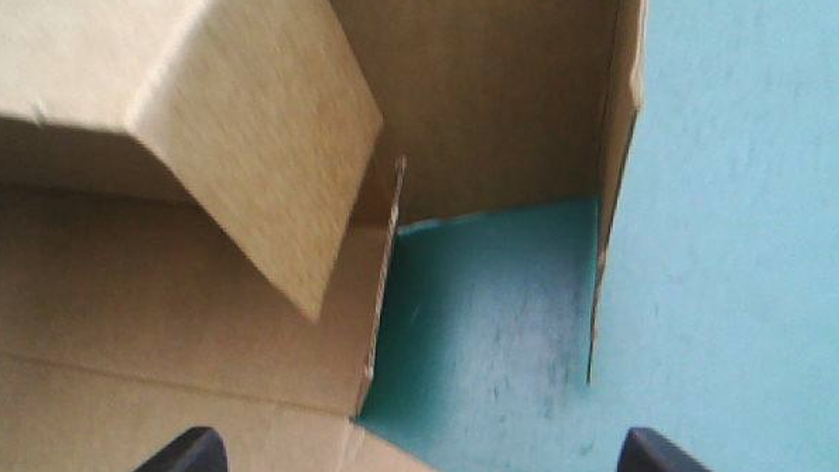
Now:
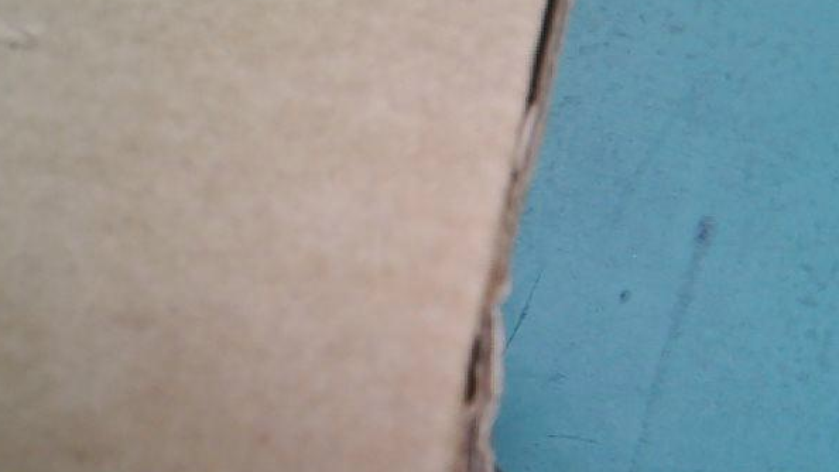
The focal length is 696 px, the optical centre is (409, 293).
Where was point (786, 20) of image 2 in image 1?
out of view
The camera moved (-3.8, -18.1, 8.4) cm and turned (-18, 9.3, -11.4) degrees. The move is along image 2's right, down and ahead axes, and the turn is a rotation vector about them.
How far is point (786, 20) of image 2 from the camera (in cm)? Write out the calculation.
Match in image 1: out of view, so can't triangulate
Estimated depth ≈ 26.3 cm
